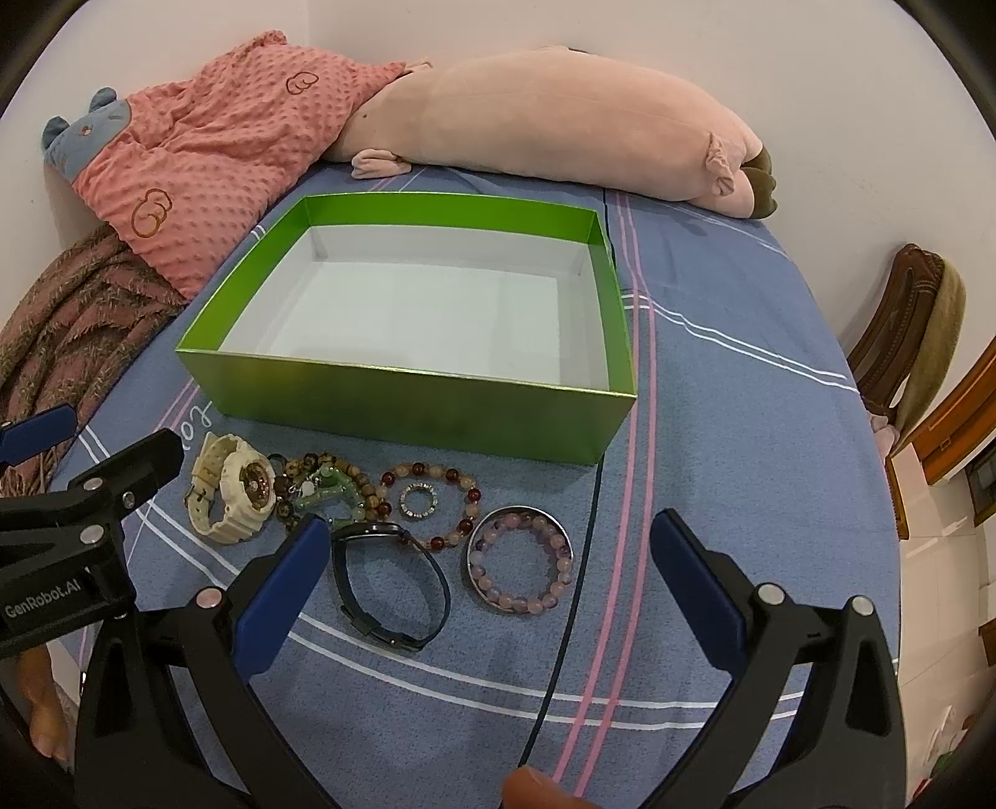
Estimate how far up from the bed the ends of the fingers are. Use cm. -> 8.2
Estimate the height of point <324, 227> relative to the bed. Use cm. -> 3.9
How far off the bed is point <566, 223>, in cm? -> 5.5
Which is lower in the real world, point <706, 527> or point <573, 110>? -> point <706, 527>
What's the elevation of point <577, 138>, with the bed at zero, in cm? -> 8.3
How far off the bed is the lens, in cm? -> 20.9
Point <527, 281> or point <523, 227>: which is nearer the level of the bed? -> point <527, 281>
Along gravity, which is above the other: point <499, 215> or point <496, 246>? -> point <499, 215>
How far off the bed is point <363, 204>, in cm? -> 6.2
